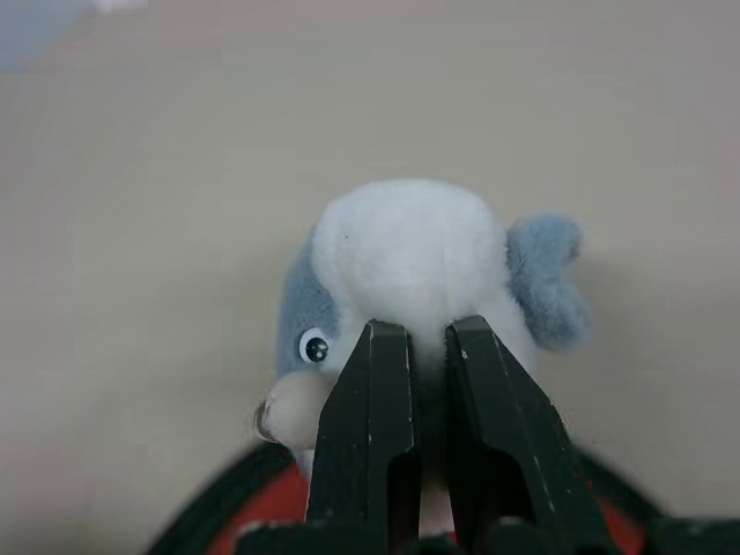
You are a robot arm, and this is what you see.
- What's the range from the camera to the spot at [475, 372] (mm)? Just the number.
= 72
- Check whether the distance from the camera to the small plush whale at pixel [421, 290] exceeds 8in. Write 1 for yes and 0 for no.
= 0
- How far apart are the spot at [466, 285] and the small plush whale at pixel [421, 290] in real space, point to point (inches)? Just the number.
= 0.4
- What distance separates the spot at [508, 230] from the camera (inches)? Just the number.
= 4.6
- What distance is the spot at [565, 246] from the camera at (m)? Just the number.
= 0.114
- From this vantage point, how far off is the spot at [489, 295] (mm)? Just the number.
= 99
